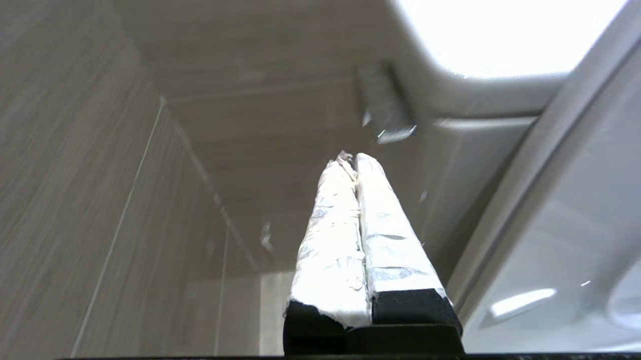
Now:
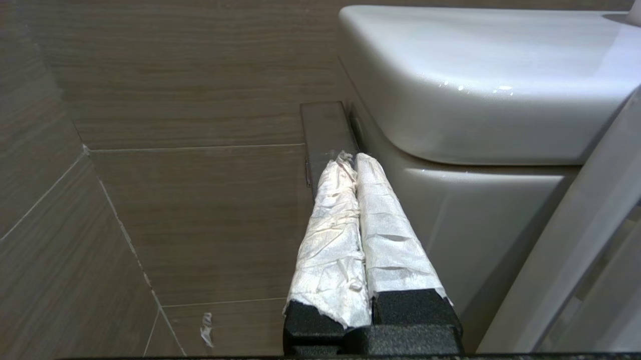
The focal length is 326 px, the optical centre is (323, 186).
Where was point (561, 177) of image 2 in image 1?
[530, 121]
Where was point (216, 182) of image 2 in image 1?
[269, 118]
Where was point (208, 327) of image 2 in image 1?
[268, 234]
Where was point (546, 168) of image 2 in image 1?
[523, 116]
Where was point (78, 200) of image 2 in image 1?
[166, 142]
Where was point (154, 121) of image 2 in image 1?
[216, 70]
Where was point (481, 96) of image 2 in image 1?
[483, 77]
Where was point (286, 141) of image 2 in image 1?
[327, 78]
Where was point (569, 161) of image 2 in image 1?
[537, 108]
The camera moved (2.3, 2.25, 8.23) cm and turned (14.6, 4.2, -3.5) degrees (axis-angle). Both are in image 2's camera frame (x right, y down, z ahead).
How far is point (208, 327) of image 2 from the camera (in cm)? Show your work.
In image 1: (268, 234)
Lens distortion: small
With the camera's turn undone = (268, 234) rotated by (-14.6, -4.2, 3.5) degrees = (232, 321)
Disparity in x = 232 - 208 = 24 px
Pixels from centre = 232 - 323 = -91 px
Depth = (focal length × move right - pixels from centre × move ahead) / disparity = (326 × 2.3 - (-91) × 8.23) / 24 = (749.8 - (-748.93)) / 24 = 1498.73 / 24 = 62.4 cm
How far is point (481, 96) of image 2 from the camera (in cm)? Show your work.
In image 1: (483, 77)
Lens distortion: small
With the camera's turn undone = (483, 77) rotated by (-14.6, -4.2, 3.5) degrees = (451, 174)
Disparity in y = 174 - 96 = 78 px
Pixels from centre = 174 - 186 = -12 px
Depth = (focal length × move down - pixels from centre × move ahead) / disparity = (326 × 2.25 - (-12) × 8.23) / 78 = (733.5 - (-98.76)) / 78 = 832.26 / 78 = 10.7 cm
